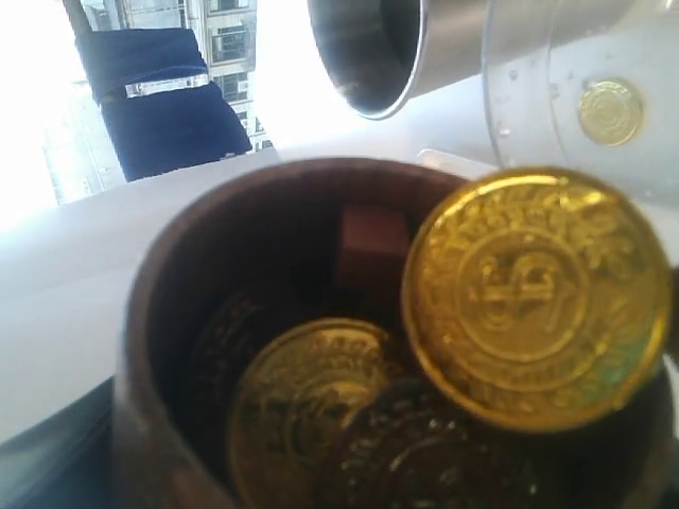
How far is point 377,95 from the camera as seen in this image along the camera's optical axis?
214 mm

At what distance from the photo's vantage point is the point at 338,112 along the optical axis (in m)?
0.526

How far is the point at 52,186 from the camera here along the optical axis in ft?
8.333

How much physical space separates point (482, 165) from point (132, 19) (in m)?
2.065

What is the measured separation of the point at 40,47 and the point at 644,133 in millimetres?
2625

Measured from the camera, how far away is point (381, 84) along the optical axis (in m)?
0.220

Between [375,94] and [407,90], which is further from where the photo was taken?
[375,94]

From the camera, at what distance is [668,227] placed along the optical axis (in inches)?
9.64

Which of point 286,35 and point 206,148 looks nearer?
point 286,35

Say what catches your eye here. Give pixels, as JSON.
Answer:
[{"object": "wooden cup", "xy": [150, 362]}, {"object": "brown cube", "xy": [371, 244]}]

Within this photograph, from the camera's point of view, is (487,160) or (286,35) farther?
(286,35)

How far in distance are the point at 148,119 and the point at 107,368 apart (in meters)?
0.904

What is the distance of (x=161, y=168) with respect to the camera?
1.232 m

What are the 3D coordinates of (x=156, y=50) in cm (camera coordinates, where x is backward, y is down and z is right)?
(-142.6, -49.1, -49.1)

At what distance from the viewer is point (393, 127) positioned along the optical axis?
44.4 cm

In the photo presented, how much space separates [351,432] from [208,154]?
126.2cm

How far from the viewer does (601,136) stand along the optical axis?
26.4 cm

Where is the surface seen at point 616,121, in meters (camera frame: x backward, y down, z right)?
(-0.254, -0.053, 0.134)
